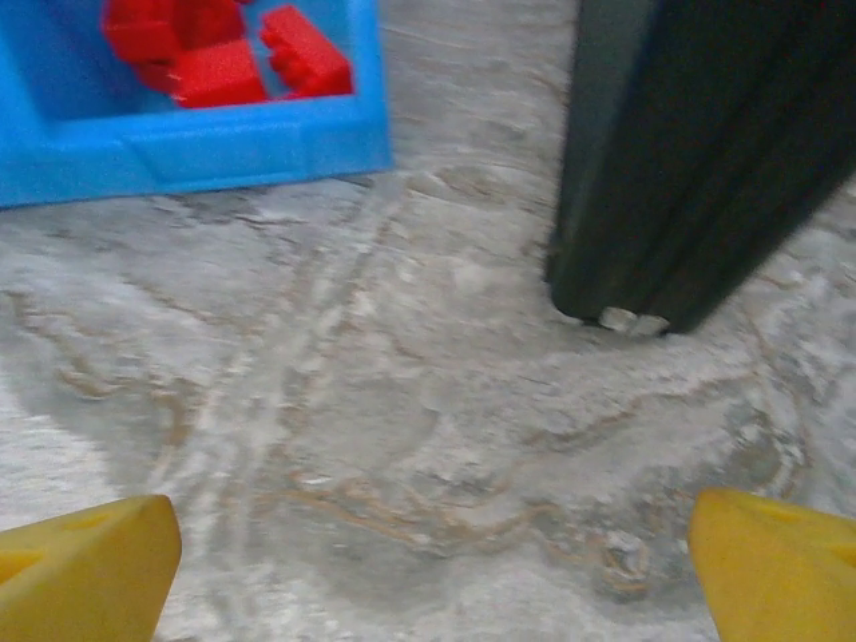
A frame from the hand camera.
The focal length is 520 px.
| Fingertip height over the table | 113 millimeters |
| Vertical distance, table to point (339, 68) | 35 millimeters |
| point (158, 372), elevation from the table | 0 millimeters |
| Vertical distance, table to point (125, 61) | 30 millimeters |
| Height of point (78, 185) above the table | 33 millimeters |
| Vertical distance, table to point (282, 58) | 26 millimeters |
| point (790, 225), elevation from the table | 93 millimeters |
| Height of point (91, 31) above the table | 48 millimeters |
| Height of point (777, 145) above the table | 122 millimeters |
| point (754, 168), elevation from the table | 114 millimeters |
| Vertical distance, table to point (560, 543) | 0 millimeters |
